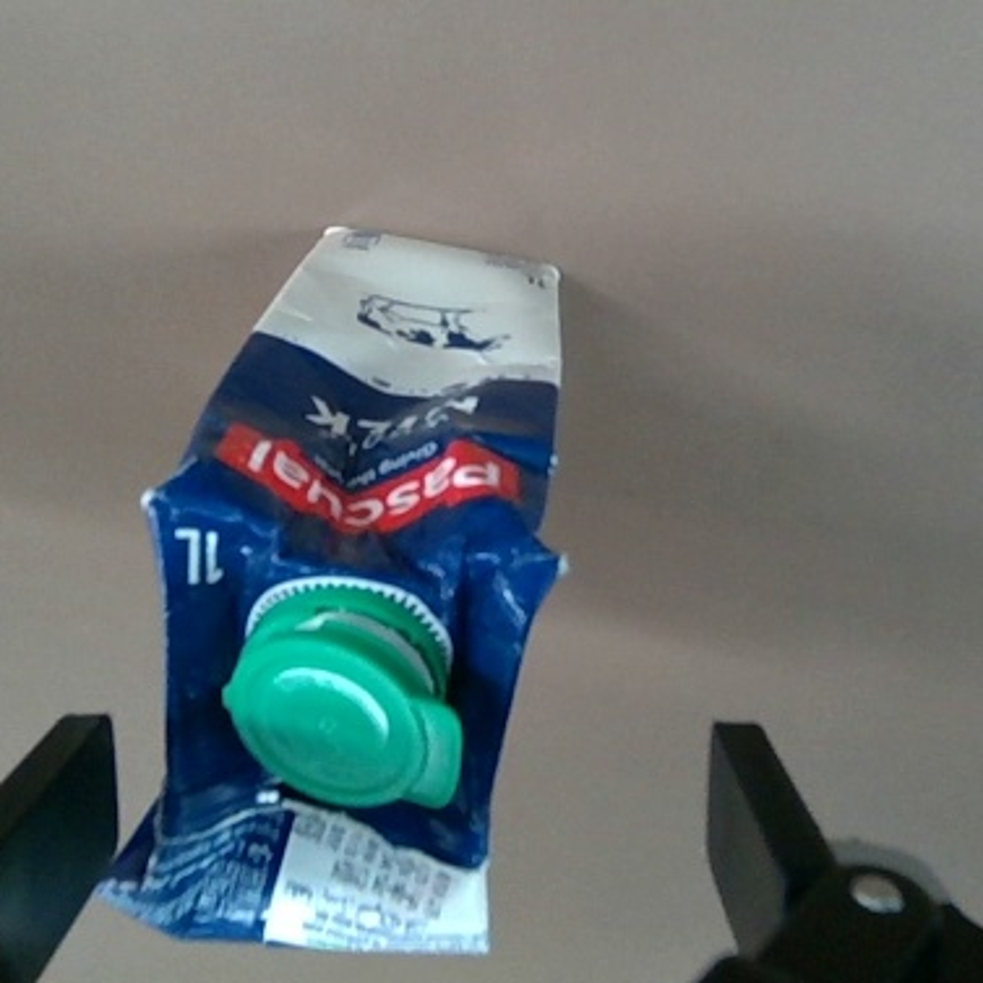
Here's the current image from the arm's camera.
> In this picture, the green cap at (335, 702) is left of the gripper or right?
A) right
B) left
B)
